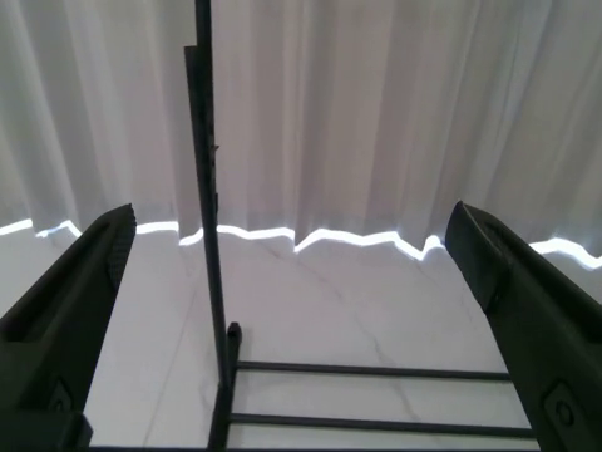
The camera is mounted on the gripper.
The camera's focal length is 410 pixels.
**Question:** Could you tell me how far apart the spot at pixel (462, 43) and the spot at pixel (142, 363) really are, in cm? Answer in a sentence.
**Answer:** The actual distance between the spot at pixel (462, 43) and the spot at pixel (142, 363) is close to 122.9 cm.

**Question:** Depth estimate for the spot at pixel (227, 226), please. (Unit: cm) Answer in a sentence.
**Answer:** The spot at pixel (227, 226) is at a depth of 150.1 cm.

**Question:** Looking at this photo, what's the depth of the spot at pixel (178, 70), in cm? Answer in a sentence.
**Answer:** The distance from the camera to the spot at pixel (178, 70) is 117.2 cm.

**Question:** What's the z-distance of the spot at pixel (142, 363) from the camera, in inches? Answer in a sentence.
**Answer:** The camera sees the spot at pixel (142, 363) at a depth of 39.7 in.

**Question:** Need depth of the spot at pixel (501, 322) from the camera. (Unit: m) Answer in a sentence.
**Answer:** From the viewpoint of this photo, the spot at pixel (501, 322) is 0.183 m away.

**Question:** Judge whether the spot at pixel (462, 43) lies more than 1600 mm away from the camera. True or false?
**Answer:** False.

